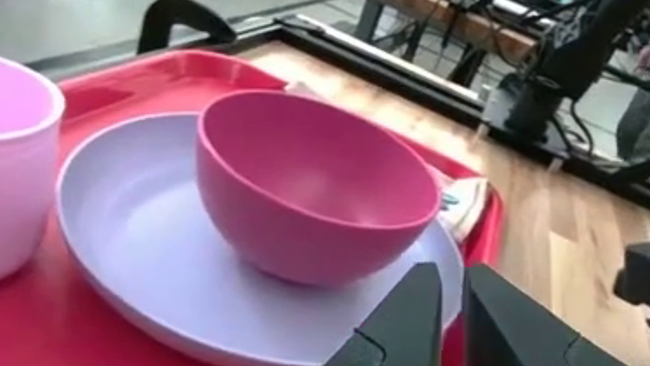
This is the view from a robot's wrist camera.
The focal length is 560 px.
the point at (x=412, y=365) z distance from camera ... 7 cm
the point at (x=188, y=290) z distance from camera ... 33 cm
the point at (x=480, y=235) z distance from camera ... 47 cm
